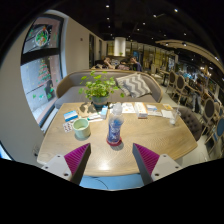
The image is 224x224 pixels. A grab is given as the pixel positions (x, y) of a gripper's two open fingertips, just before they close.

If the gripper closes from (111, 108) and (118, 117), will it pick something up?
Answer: Yes

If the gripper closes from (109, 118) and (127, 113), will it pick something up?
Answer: No

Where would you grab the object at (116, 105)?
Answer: [[108, 114], [126, 110]]

